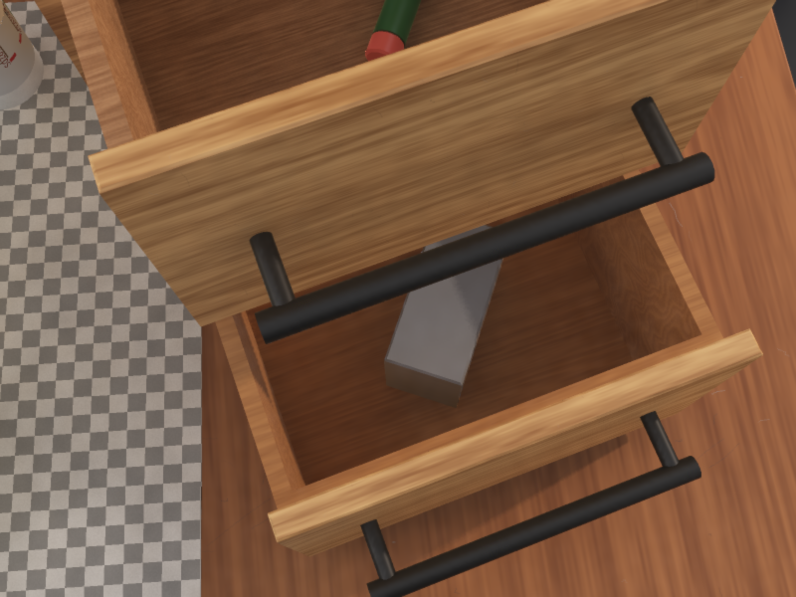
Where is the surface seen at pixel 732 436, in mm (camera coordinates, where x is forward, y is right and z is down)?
(518, 185, 76)

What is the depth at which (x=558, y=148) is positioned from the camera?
33.7cm

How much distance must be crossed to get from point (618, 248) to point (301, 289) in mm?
182

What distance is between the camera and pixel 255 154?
26.0cm

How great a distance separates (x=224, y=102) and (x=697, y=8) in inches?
8.02

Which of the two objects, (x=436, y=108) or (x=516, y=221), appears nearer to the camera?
(x=436, y=108)

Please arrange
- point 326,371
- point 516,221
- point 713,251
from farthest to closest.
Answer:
point 713,251 > point 326,371 > point 516,221

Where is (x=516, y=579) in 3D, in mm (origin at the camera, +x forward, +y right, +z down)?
(496, 63, 149)

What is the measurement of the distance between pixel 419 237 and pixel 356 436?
169mm

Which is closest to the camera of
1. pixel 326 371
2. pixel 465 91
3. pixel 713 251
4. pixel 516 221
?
pixel 465 91

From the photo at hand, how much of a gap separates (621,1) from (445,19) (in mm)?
158

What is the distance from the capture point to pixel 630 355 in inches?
20.26

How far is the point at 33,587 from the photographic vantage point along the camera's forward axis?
49.6cm

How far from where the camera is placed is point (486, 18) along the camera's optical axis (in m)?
0.411

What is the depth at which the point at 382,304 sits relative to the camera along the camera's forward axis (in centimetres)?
52.5

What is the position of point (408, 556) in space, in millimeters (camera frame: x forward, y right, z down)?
(500, 6, 138)

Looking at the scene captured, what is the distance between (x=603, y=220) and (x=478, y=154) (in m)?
0.047

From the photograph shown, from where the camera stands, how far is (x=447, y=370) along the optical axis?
45.4 centimetres

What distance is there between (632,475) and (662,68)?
0.890 feet

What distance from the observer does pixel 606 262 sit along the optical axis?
0.499 meters

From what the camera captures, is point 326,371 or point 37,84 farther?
point 37,84

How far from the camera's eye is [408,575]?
16.33 inches

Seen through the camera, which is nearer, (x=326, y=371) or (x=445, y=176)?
(x=445, y=176)
